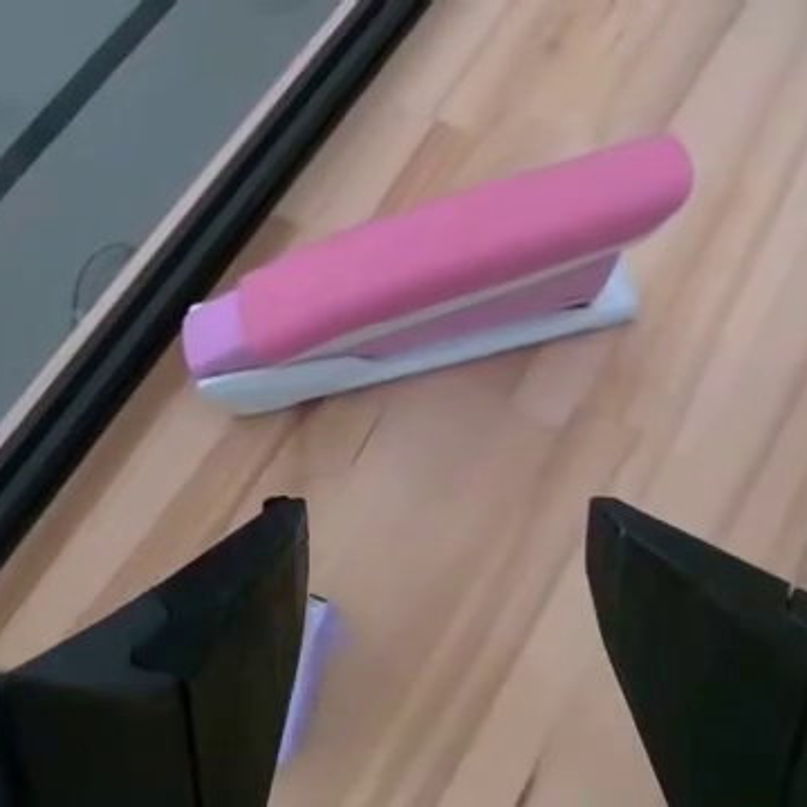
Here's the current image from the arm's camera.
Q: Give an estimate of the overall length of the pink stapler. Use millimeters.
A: 161
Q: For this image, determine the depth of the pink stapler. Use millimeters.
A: 225
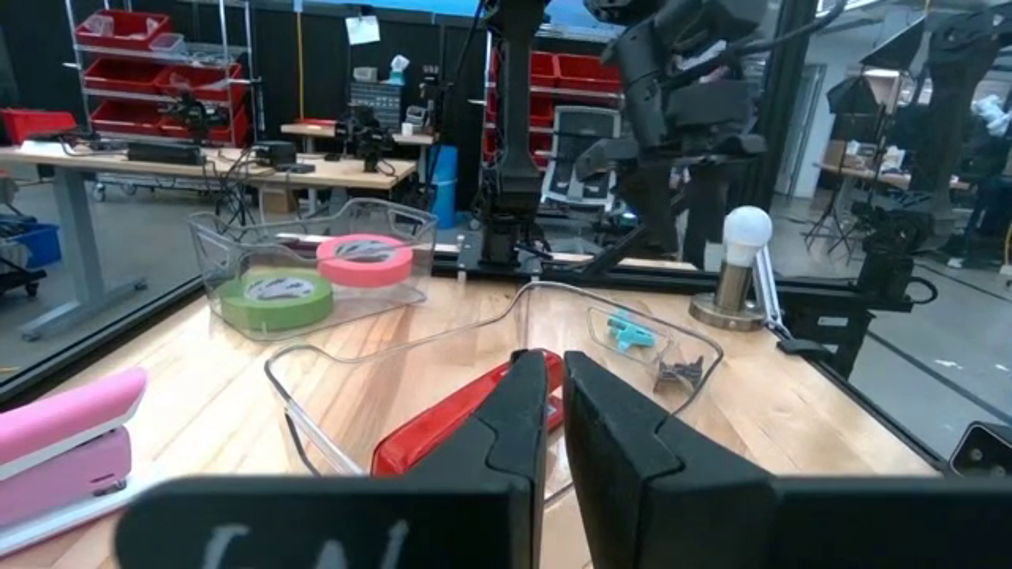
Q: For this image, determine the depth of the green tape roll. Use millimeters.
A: 557
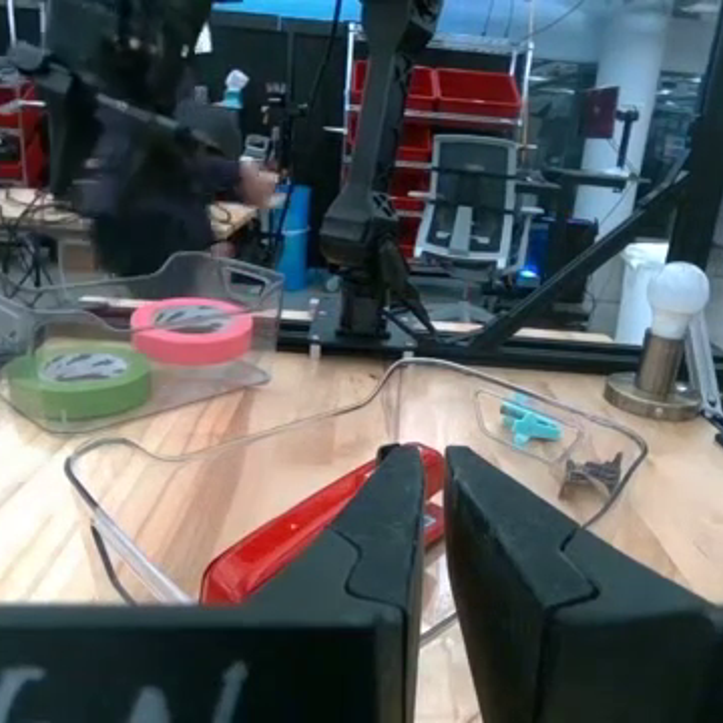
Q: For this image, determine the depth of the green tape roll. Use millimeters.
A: 547
